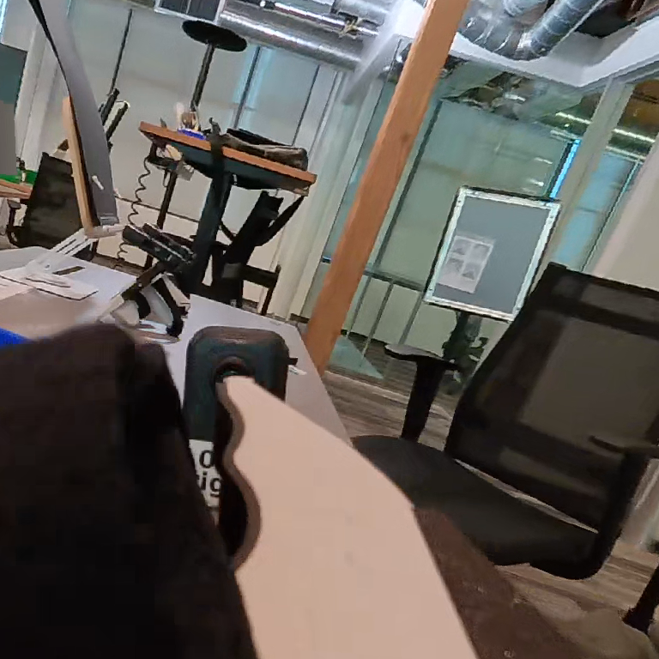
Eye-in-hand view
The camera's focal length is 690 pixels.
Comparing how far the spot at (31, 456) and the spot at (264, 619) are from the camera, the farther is the spot at (264, 619).
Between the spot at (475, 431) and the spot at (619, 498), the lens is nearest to the spot at (619, 498).
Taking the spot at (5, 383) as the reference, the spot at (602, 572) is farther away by 329 cm.
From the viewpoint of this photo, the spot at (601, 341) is 192 cm away.
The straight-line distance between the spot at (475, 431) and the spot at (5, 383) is 196 cm.
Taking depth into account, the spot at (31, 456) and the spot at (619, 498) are 175 cm apart.
